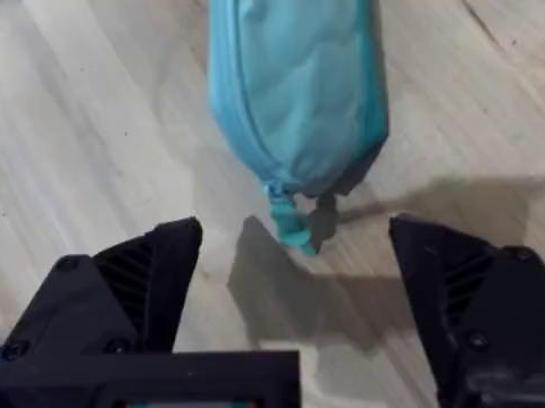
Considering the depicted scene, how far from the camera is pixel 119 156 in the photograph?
11.60 inches

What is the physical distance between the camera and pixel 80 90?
30.6 cm

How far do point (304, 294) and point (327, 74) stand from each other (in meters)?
0.127

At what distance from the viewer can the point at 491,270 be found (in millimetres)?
132

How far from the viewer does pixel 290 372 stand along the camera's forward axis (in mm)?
97

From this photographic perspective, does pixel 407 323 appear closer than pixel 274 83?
No

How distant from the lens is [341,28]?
179mm

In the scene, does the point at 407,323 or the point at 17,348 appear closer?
the point at 17,348

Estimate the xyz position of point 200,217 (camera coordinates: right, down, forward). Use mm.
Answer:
(-46, 8, 270)

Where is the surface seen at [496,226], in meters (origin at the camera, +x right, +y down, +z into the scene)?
(0.110, 0.011, 0.199)

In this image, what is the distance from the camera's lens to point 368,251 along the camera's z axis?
226 mm

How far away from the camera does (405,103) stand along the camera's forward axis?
0.213m

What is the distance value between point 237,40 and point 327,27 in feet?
0.143

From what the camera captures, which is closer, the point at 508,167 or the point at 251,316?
the point at 508,167

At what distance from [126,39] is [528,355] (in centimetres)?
29.0

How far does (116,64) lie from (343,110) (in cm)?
18.5

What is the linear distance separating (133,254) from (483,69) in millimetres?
181

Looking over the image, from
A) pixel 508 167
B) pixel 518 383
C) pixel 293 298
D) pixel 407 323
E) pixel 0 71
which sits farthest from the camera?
pixel 0 71

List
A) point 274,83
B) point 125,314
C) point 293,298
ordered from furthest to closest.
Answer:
point 293,298, point 274,83, point 125,314

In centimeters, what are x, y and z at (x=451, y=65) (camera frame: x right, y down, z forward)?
(9.0, -7.0, 20.3)

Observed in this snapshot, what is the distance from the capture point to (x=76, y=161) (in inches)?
12.27

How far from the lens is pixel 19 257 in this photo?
0.342 m

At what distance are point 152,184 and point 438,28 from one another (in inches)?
7.78
